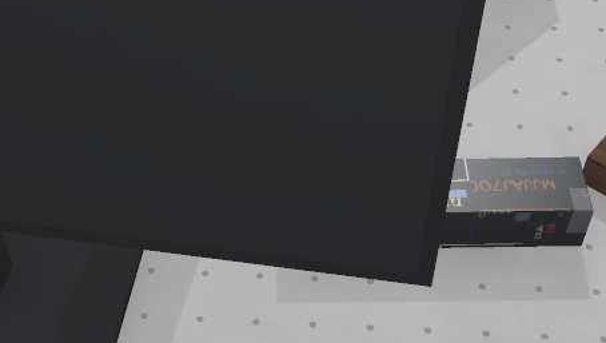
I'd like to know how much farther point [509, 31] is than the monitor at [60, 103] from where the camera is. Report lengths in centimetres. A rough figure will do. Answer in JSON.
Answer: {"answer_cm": 35}
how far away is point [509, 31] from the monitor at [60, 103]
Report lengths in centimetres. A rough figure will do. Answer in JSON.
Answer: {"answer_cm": 46}
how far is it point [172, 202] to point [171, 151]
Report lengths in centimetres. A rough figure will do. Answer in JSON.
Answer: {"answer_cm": 4}
